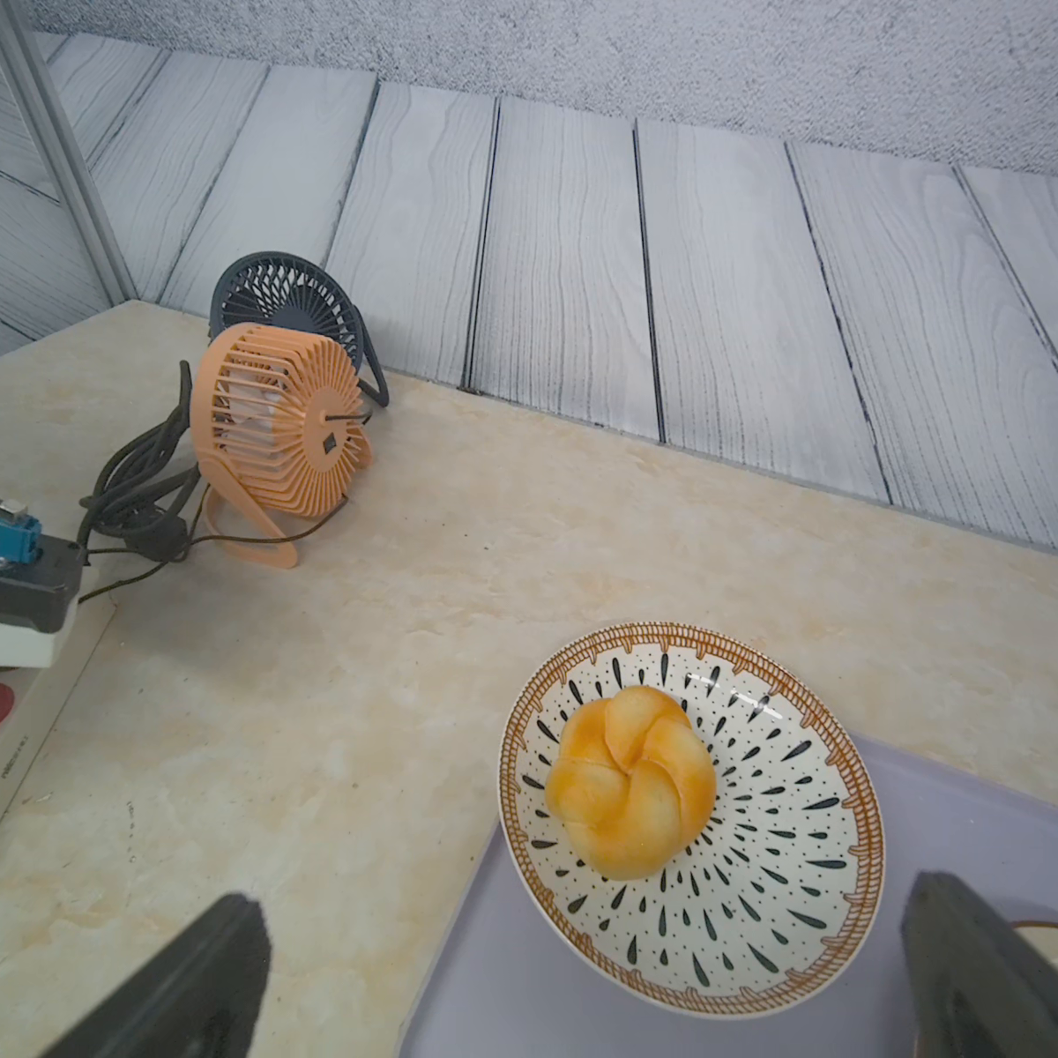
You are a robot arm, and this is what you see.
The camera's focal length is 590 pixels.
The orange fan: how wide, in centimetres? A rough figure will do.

13 cm

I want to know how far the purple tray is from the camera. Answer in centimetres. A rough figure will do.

27 cm

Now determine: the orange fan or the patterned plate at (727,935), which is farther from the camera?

the orange fan

